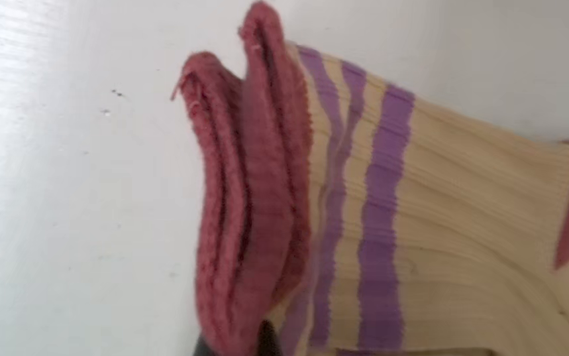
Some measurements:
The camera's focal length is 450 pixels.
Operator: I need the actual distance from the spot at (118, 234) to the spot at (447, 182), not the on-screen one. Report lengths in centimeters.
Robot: 11.6 cm
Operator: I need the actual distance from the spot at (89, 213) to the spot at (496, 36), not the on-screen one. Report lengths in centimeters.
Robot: 17.0 cm
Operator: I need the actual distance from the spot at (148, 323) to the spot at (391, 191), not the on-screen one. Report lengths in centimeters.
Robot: 9.2 cm
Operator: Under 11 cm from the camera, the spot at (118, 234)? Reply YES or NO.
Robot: NO
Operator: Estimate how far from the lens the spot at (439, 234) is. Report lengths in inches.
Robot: 6.8 in
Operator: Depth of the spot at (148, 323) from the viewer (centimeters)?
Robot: 15.0 cm
